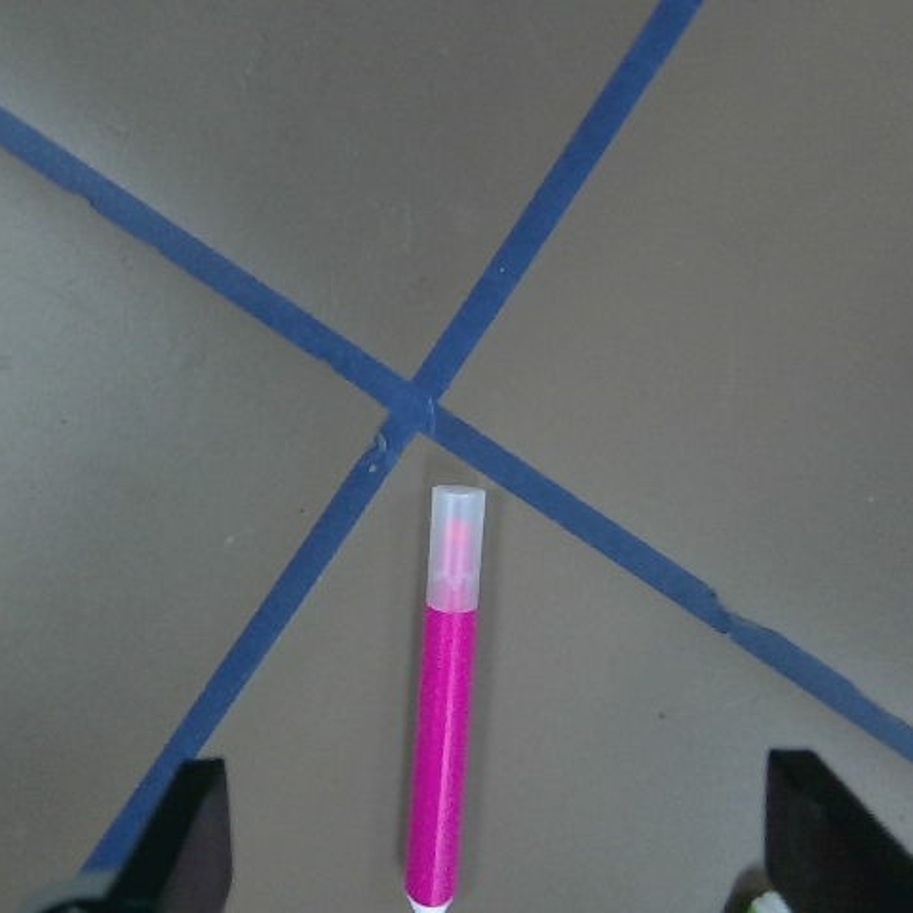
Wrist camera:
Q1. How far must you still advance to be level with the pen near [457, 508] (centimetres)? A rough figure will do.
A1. About 9 centimeters.

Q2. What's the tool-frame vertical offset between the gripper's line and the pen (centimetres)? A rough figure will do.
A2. Jog 3 centimeters up.

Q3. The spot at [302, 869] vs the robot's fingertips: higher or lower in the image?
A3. In the image, the spot at [302, 869] appears lower than the robot's fingertips.

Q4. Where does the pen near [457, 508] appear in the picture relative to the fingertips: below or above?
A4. The pen near [457, 508] appears above the fingertips in the picture.

